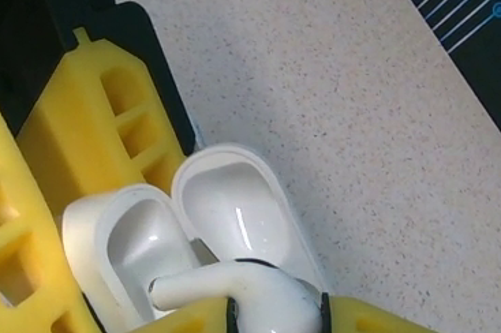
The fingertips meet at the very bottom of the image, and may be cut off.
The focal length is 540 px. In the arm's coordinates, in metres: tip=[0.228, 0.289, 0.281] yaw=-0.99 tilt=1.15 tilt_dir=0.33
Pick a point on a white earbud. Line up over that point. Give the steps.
White earbud: pixel (266, 317)
Going straight down, the gripper lands at: (278, 326)
Gap right in the image ≈ -0.007 m
Gap up in the image ≈ -0.002 m
Image right, in the arm's axes = (cos(yaw), sin(yaw)) = (cos(-0.99), sin(-0.99)) = (0.549, -0.836)
Image up, in the arm's axes = (-sin(yaw), cos(yaw)) = (0.836, 0.549)
Move = gap right · image right + gap up · image up = -0.007 · (0.549, -0.836) + (-0.002) · (0.836, 0.549) = (-0.006, 0.005) m
Target = tip + move = (0.228, 0.289) + (-0.006, 0.005) = (0.222, 0.294) m
Distance to move = √((-0.006)² + 0.005²) = 0.008 m
Lined up already (within 0.02 m)? 0.008 < 0.02, so yes
